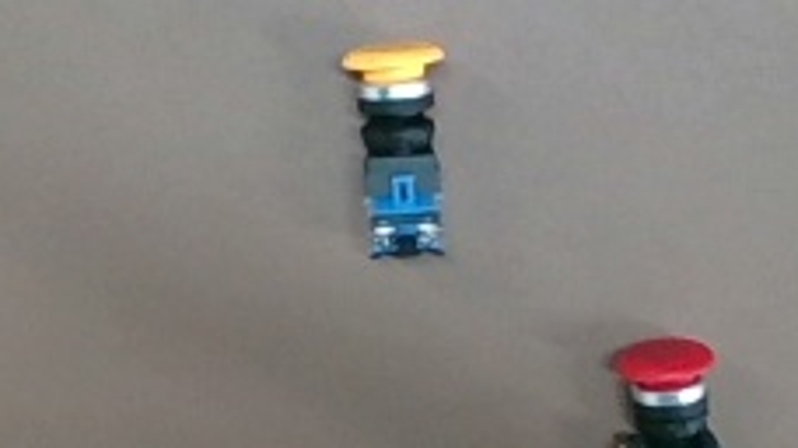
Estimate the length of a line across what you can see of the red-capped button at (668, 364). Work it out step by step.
Real size ≈ 3.8 cm
Opposite edges: (614, 364), (712, 364)
Apparent size = 712 − 614 = 98 px
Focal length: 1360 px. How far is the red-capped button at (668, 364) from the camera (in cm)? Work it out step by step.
Depth = focal length × real size ÷ apparent size = 1360 × 3.8 ÷ 98 = 52.7 cm
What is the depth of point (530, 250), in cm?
55.0
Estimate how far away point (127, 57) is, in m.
0.546
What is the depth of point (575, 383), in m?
0.557
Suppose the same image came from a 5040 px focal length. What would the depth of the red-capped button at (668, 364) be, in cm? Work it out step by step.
Depth = focal length × real size ÷ apparent size = 5040 × 3.8 ÷ 98 = 195.4 cm
